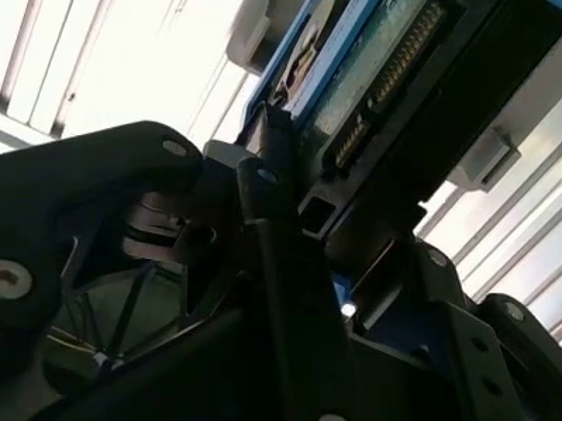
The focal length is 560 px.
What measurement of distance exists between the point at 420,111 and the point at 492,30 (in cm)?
2.0

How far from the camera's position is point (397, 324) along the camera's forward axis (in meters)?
0.117

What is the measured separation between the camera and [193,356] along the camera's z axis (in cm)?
7.5

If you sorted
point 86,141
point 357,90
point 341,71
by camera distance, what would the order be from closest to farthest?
point 86,141 → point 357,90 → point 341,71

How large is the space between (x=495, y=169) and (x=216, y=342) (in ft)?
1.109

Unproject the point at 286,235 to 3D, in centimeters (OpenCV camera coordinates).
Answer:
(0.1, 0.4, 9.7)

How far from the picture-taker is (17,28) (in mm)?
363

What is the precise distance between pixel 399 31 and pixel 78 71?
0.316 m

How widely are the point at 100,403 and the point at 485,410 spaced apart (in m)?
0.053

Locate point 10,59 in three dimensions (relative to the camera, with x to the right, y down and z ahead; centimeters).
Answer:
(-18.3, -10.2, 37.6)

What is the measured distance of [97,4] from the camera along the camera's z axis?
353 mm

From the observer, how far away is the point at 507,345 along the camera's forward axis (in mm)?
113

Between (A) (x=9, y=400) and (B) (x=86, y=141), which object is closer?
(A) (x=9, y=400)

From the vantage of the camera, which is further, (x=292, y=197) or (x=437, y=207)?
(x=437, y=207)

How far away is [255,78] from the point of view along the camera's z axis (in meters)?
0.376

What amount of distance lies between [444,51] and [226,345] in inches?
2.69

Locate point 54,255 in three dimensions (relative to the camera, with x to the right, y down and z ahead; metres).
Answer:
(-0.030, 0.006, 0.075)

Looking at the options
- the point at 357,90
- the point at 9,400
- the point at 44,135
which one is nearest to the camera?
the point at 9,400

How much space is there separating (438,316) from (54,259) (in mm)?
66

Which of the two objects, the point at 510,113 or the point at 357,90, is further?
the point at 510,113

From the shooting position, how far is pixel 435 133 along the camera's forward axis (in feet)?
0.372

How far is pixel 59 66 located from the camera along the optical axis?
1.237ft

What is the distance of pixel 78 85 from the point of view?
384 millimetres
